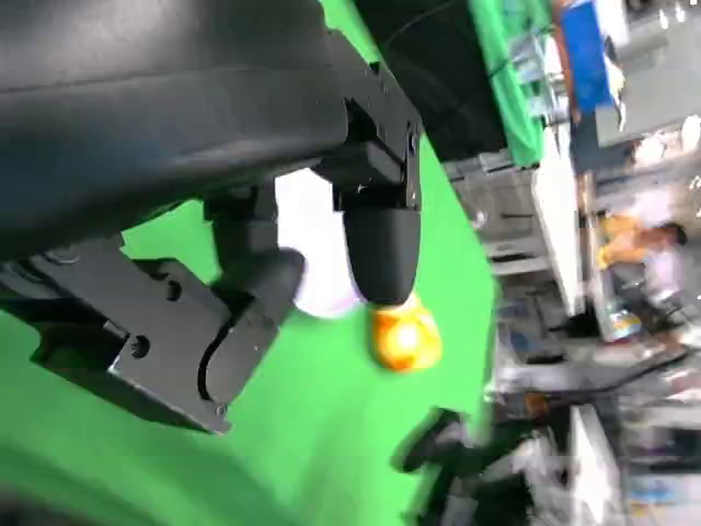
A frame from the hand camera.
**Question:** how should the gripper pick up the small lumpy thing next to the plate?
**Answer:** close the fingers gently around its sides so it doesn't get squashed or slip.

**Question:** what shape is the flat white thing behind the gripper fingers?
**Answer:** round, like a disc

**Question:** If I'm looking through this camera, how far away is the plate seen at (x=311, y=236) (mm)?
**Answer:** 419 millimetres

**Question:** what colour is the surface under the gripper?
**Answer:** it's bright green.

